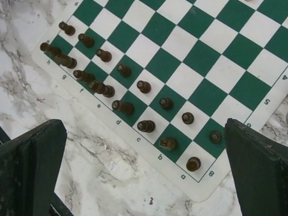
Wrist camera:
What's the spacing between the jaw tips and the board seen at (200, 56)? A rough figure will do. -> Around 9 inches, I'd say.
